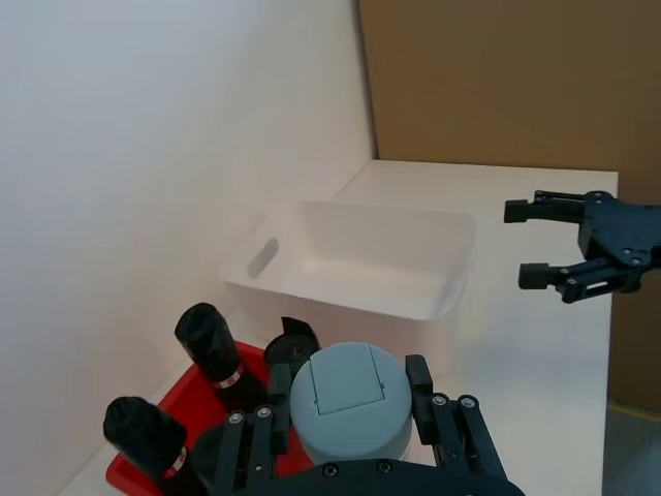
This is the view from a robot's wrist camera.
1. Depth reading at pixel [632, 469], in m?
0.929
2. Along the viewing direction, how far away is pixel [197, 258], in m?
0.563
3. Measured from the camera, is pixel [494, 286] farther than pixel [606, 255]? Yes or no?
Yes
4. What's the length of the vector from pixel [215, 337] to pixel [494, 286], in m?
0.388
